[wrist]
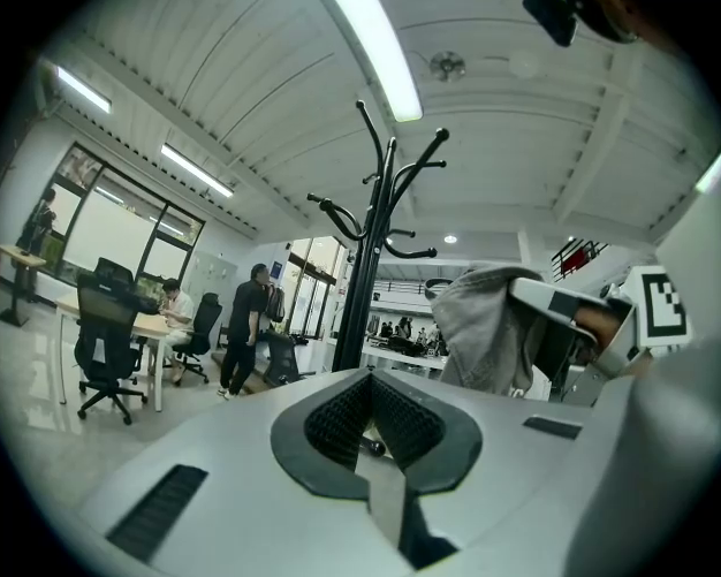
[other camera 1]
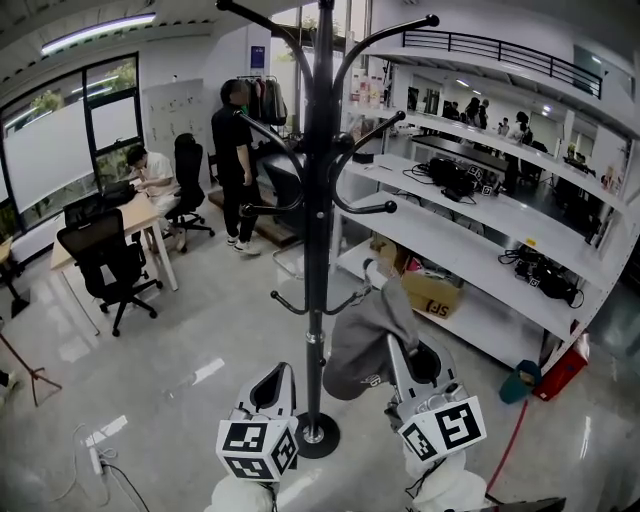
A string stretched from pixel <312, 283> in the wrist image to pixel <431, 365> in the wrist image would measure 4.2 m.
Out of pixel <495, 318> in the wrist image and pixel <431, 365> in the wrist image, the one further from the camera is pixel <431, 365> in the wrist image.
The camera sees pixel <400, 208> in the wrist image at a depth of 2.2 m.
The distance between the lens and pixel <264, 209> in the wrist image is 2.7 m.
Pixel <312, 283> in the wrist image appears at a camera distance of 4.9 m.
